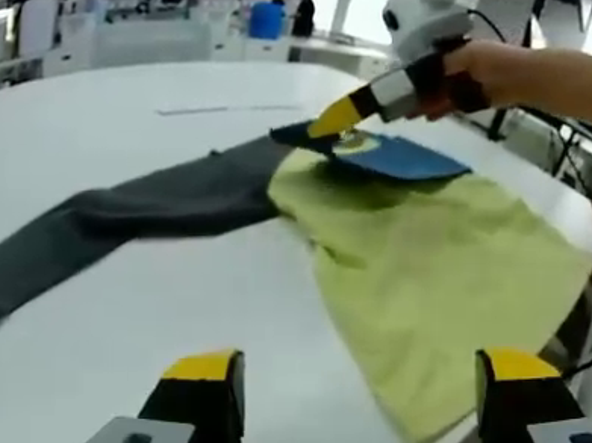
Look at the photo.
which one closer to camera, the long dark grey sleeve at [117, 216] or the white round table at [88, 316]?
Should be the white round table.
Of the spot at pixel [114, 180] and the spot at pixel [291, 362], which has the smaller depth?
Closer: the spot at pixel [291, 362]
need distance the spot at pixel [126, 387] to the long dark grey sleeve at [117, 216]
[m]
roughly 0.148 m
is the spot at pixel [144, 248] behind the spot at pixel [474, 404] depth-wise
Yes
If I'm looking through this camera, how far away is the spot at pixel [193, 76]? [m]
Roughly 0.768 m.
